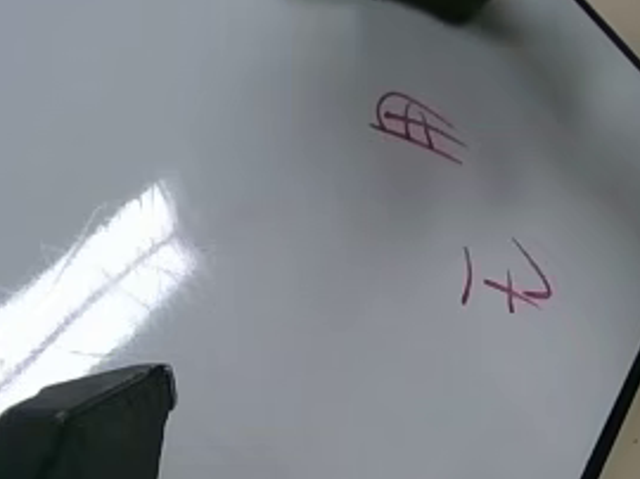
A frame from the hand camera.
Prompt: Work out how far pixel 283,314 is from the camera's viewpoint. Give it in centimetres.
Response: I'd say 20.2cm.

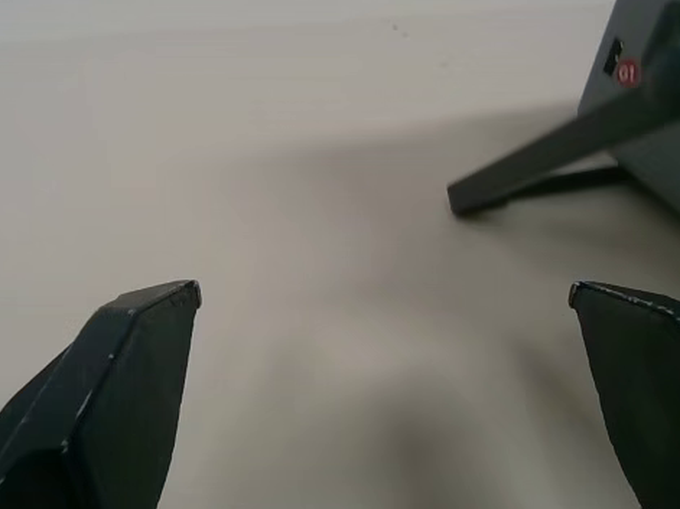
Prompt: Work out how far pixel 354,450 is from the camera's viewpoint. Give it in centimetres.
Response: I'd say 12.2cm.

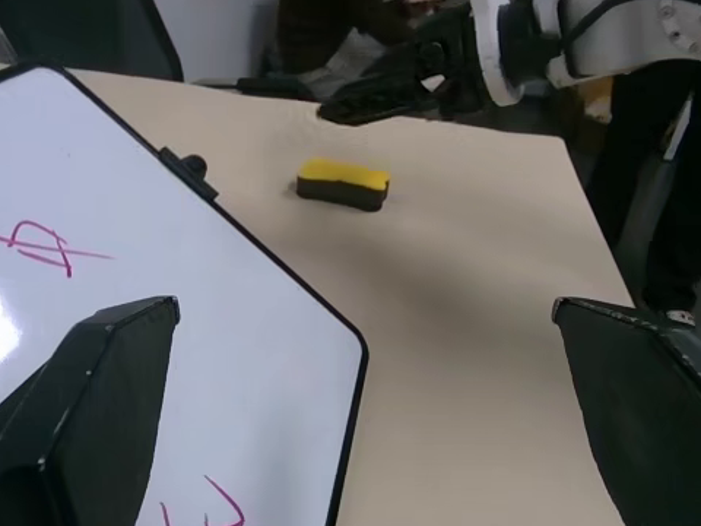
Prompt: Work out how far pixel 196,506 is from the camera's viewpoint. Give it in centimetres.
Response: I'd say 17.1cm.

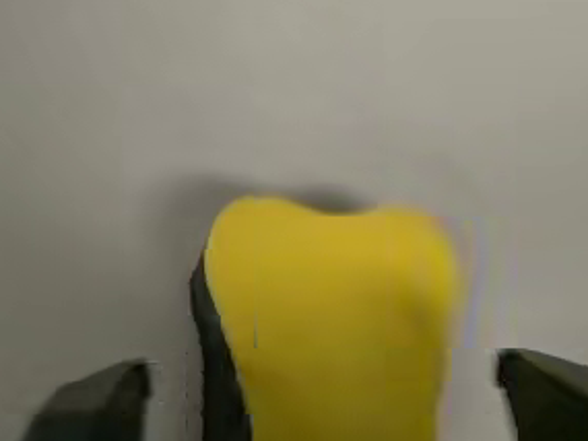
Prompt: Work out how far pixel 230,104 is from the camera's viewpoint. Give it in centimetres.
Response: I'd say 14.6cm.

